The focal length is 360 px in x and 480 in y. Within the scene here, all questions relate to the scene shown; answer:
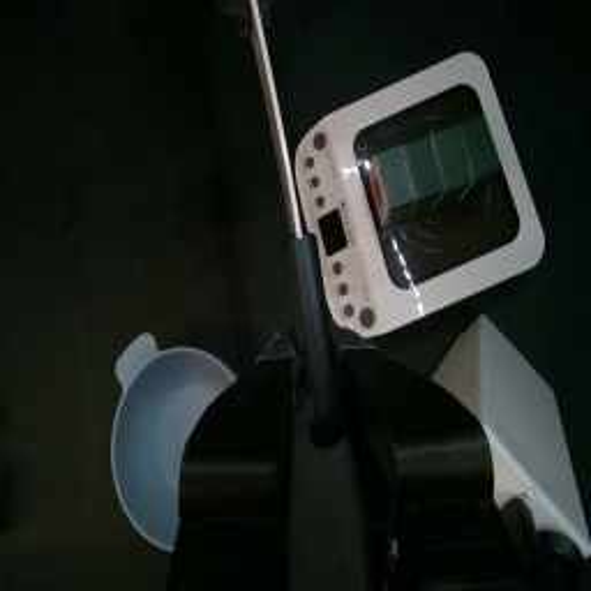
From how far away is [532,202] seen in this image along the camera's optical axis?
0.30 metres

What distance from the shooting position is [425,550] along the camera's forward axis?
0.215ft

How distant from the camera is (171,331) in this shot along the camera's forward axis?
35.2cm

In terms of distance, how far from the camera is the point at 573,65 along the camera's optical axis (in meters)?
0.34

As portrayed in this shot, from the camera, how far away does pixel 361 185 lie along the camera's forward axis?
0.32 meters

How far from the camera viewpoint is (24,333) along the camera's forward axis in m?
0.37

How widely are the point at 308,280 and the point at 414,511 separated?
0.197 ft

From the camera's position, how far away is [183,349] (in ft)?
0.98

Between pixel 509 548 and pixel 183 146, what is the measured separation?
0.38 meters

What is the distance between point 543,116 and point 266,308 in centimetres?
29.5

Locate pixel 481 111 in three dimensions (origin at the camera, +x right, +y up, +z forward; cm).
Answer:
(16.1, 11.9, 31.4)

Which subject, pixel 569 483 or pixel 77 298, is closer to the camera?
pixel 569 483

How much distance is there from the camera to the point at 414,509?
7.0cm

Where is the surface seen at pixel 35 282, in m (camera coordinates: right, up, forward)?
(-0.272, 0.009, 0.373)

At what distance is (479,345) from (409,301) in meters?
0.06

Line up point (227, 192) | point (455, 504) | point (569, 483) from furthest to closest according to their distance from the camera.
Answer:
point (227, 192)
point (569, 483)
point (455, 504)

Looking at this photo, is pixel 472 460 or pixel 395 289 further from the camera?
pixel 395 289

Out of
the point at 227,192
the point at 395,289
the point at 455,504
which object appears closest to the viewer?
the point at 455,504

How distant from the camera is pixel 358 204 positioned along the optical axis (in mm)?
318

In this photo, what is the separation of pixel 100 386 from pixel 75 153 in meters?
0.19

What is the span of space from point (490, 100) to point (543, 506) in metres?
0.25

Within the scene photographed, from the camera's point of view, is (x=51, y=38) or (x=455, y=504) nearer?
(x=455, y=504)

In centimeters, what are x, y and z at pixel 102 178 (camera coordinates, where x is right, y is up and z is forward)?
(-20.6, 9.1, 38.0)
